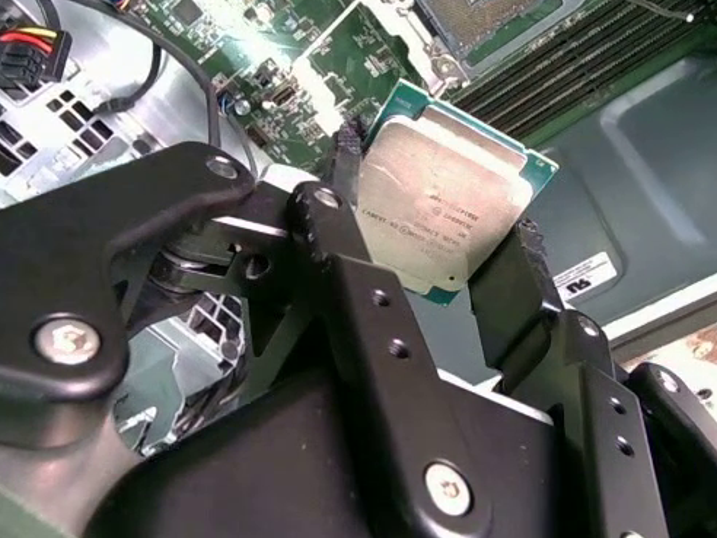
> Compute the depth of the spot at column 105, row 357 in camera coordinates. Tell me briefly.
Looks like 2.5 inches.
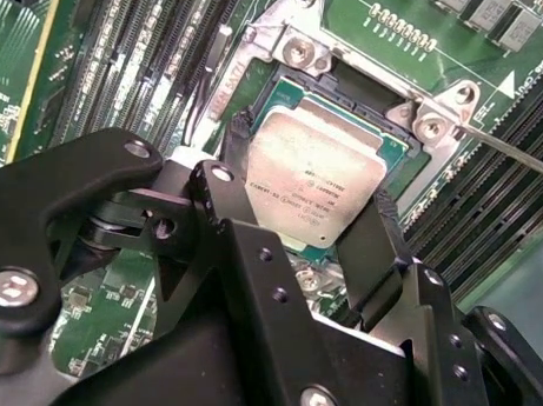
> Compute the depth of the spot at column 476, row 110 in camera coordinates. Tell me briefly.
Looks like 5.6 inches.
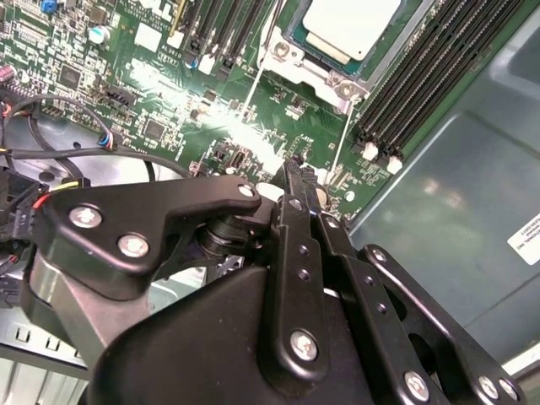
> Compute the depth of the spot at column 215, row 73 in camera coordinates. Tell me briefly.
Looks like 7.6 inches.
